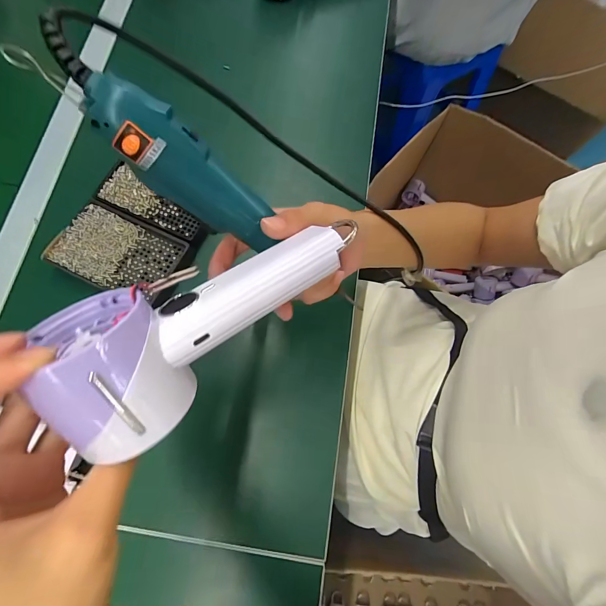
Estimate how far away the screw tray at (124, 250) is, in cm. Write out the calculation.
Edges: (76, 216), (186, 266)
True size ≈ 14.0 cm
Size in the image = √((186 - 76)² + (266 - 216)²) = 121 px
Focal length ≈ 320 px
Distance from the camera = focal length · true size / size in the image = 320 · 14.0 / 121 = 37.0 cm
